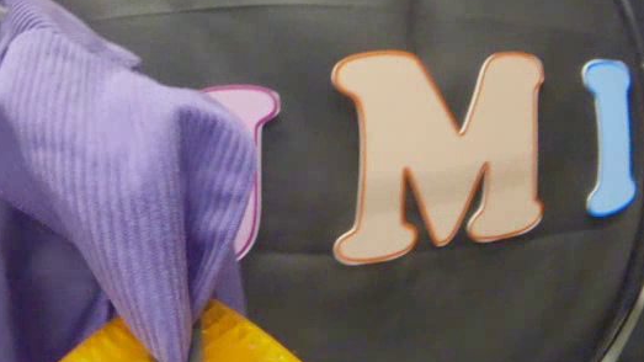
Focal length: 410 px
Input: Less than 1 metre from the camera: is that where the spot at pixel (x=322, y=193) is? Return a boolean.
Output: True
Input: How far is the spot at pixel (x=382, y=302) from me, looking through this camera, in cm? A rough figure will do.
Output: I'd estimate 53 centimetres.
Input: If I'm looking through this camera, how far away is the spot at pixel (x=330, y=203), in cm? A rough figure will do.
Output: Somewhere near 51 centimetres.
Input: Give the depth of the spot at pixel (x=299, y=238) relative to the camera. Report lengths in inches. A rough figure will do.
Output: Roughly 20 inches.
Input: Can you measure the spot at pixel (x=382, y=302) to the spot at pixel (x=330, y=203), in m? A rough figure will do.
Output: Around 0.18 metres.
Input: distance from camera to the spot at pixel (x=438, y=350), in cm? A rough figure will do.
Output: Around 54 centimetres.
